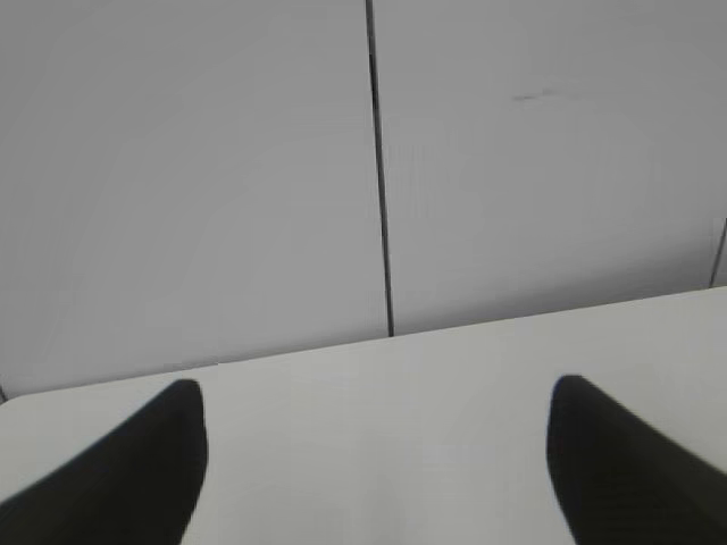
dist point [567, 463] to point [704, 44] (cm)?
52.2 centimetres

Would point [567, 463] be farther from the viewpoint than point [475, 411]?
no

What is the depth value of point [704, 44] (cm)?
49.6 centimetres

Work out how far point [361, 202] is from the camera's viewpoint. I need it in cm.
51.4 centimetres

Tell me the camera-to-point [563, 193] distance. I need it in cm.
54.6 centimetres

